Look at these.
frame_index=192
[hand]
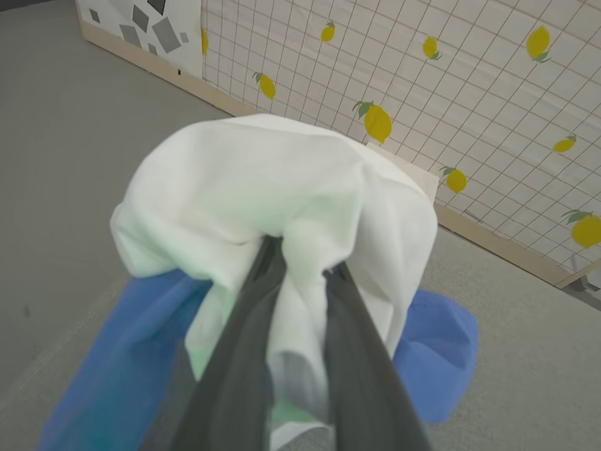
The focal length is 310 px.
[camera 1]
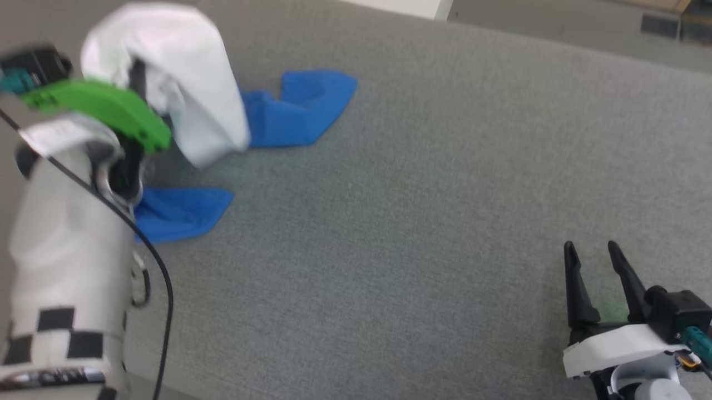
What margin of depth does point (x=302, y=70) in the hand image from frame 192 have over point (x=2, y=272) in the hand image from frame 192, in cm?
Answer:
25
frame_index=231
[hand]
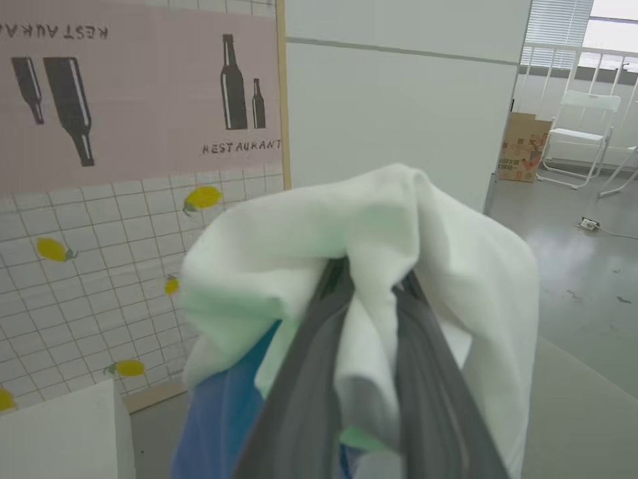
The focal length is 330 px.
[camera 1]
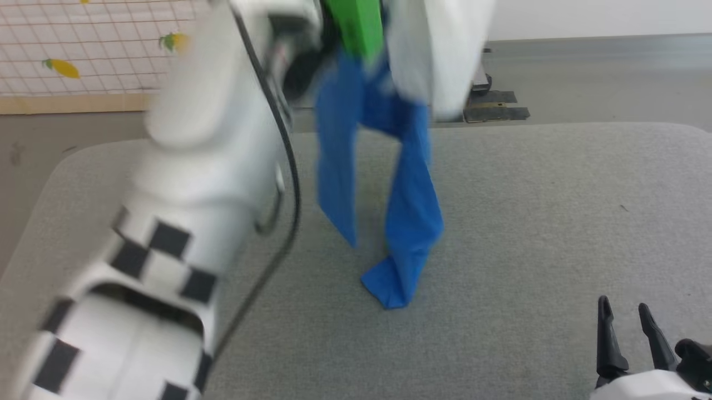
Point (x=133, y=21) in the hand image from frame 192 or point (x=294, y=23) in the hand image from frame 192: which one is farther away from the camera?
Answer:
point (x=133, y=21) in the hand image from frame 192
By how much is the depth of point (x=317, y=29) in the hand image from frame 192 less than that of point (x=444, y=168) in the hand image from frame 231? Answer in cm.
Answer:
56
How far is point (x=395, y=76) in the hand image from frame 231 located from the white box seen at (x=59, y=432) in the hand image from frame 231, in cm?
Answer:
121
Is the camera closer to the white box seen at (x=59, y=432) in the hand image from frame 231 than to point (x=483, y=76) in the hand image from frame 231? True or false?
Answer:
true
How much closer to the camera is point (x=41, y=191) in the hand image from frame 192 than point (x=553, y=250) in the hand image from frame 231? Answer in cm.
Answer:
88
